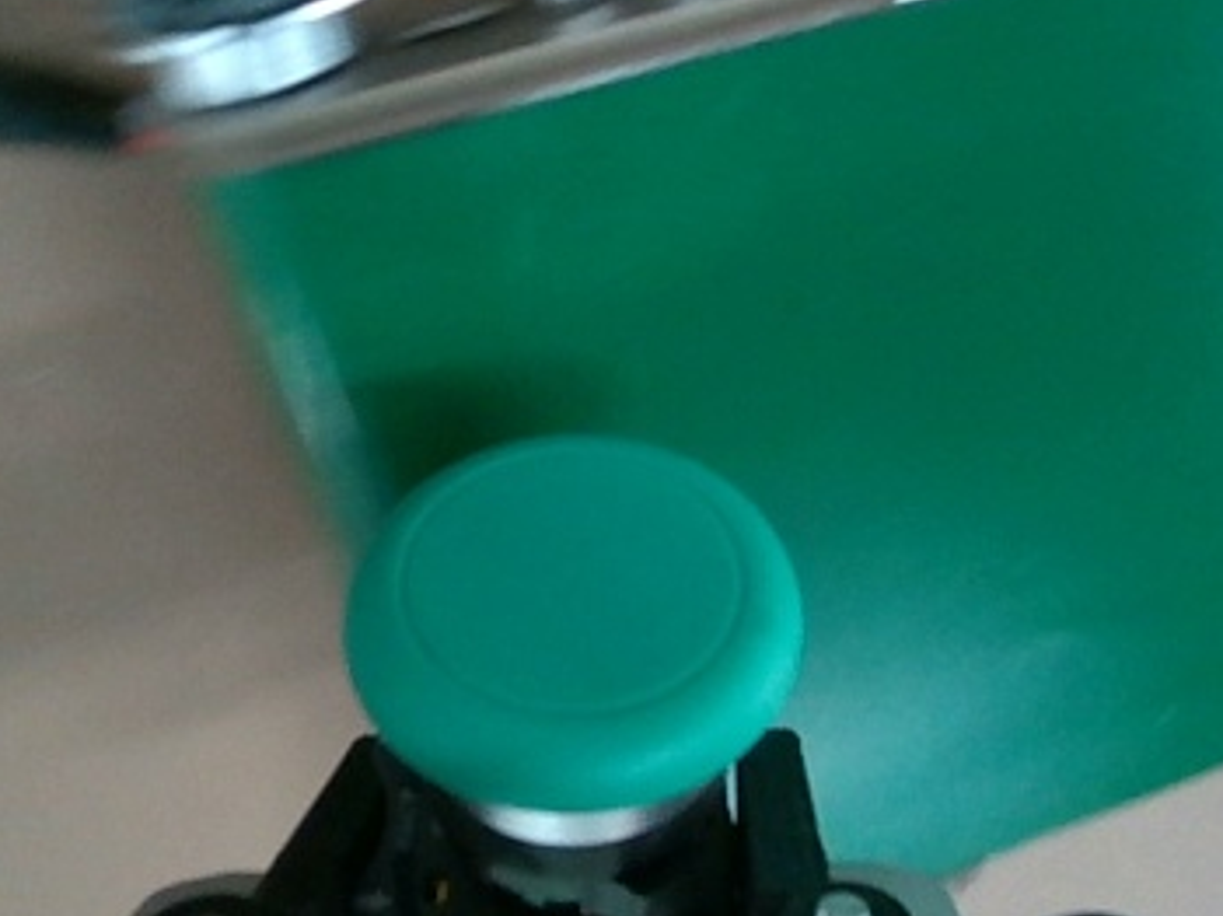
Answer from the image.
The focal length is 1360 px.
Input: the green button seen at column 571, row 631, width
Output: My estimate is 4.0 cm.
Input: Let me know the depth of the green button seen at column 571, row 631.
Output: Close to 11.8 cm.
